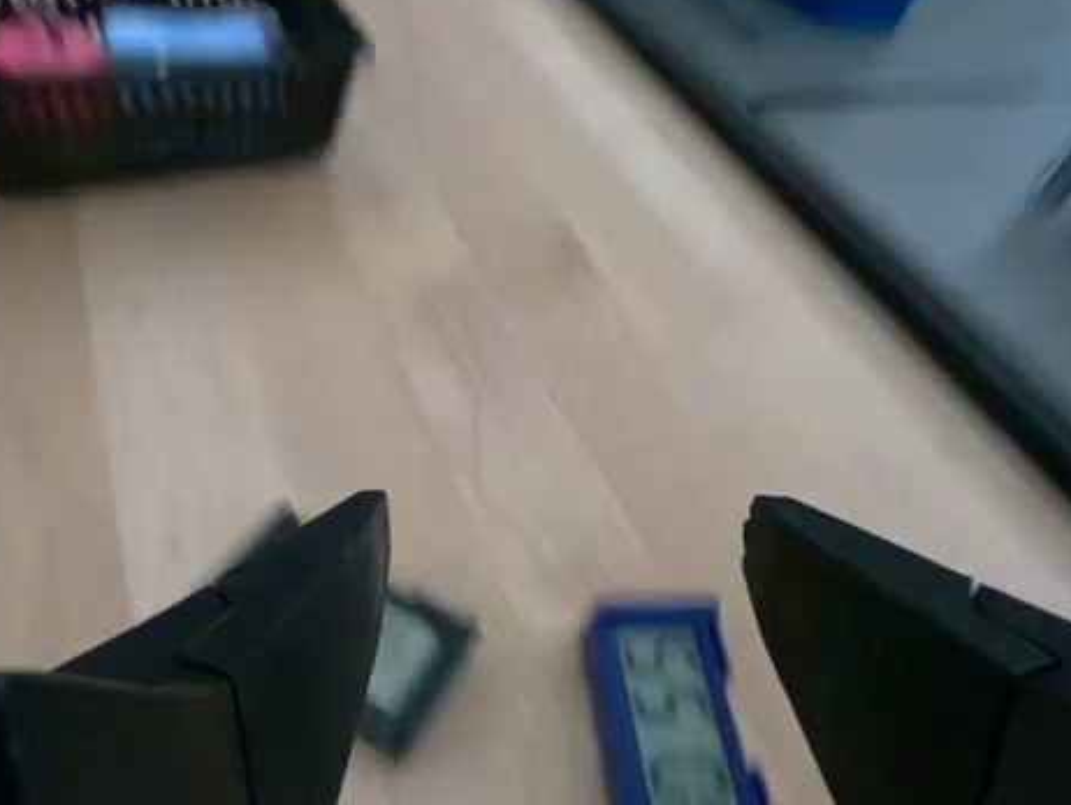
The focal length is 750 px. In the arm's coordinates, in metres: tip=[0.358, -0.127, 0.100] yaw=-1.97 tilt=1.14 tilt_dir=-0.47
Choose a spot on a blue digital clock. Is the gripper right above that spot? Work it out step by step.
Blue digital clock: pixel (654, 643)
Spot straight below the gripper: (478, 748)
Offset right in the image ≈ 0.042 m
Offset up in the image ≈ 0.021 m
Image right, in the arm's axes = (cos(yaw), sin(yaw)) = (cos(-1.97), sin(-1.97)) = (-0.389, -0.921)
Image up, in the arm's axes = (-sin(yaw), cos(yaw)) = (0.921, -0.389)
Move = offset right * image right + offset up * image up = 0.042 * (-0.389, -0.921) + 0.021 * (0.921, -0.389) = (0.003, -0.047) m
New position = tip + move = (0.358, -0.127) + (0.003, -0.047) = (0.361, -0.174) m
Length of the move = sqrt(0.003^2 + (-0.047)^2) = 0.047 m
Lined up (within 0.02 m)? 0.047 >= 0.02, so no
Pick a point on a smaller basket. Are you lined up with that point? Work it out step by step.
Smaller basket: pixel (52, 133)
Spot straight below the gripper: (478, 748)
Offset right in the image ≈ -0.156 m
Offset up in the image ≈ 0.177 m
Image right, in the arm's axes = (cos(yaw), sin(yaw)) = (cos(-1.97), sin(-1.97)) = (-0.389, -0.921)
Image up, in the arm's axes = (-sin(yaw), cos(yaw)) = (0.921, -0.389)
Move = offset right * image right + offset up * image up = -0.156 * (-0.389, -0.921) + 0.177 * (0.921, -0.389) = (0.224, 0.075) m
New position = tip + move = (0.358, -0.127) + (0.224, 0.075) = (0.582, -0.052) m
Length of the move = sqrt(0.224^2 + 0.075^2) = 0.236 m
Lined up (within 0.02 m)? 0.236 >= 0.02, so no
